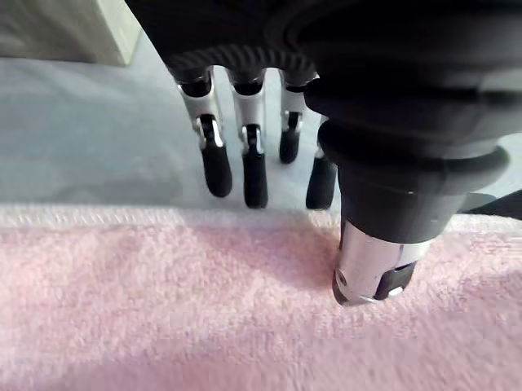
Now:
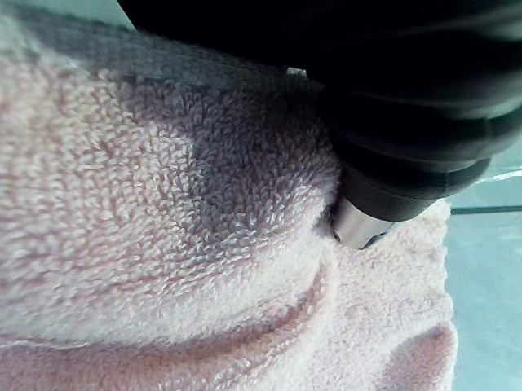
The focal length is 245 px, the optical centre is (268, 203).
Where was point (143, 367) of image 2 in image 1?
out of view
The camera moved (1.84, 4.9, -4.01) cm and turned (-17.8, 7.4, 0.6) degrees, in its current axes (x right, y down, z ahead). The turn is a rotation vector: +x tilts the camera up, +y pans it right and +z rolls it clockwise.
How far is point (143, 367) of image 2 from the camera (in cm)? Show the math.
Match in image 1: out of view, so can't triangulate
Estimated depth: about 7.2 cm
